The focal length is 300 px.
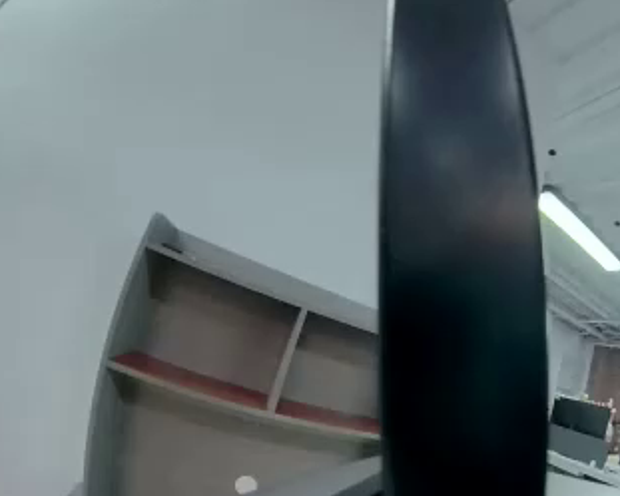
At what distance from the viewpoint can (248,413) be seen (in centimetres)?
53.1

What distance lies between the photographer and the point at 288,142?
78.9cm

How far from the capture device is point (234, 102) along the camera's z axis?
2.585ft

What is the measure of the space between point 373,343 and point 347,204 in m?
0.359

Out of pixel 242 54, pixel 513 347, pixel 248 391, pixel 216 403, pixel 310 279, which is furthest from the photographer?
pixel 242 54

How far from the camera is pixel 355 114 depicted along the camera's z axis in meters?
0.837

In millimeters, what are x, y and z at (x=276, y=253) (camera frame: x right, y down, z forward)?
(-77, 13, 730)

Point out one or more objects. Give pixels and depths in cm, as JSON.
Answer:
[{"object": "shelf", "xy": [236, 377], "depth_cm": 66.3}]

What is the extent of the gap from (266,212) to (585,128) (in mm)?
1997

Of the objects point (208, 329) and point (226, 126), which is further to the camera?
point (226, 126)

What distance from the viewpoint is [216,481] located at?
60.4 centimetres

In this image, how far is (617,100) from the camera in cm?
106.3

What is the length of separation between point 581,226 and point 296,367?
6.631ft

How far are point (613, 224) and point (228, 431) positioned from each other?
303.5 cm

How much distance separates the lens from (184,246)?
2.284ft

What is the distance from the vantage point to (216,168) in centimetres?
74.8

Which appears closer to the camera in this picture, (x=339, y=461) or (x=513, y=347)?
(x=513, y=347)

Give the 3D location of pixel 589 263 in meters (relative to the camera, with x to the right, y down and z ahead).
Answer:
(2.824, 0.043, 2.229)
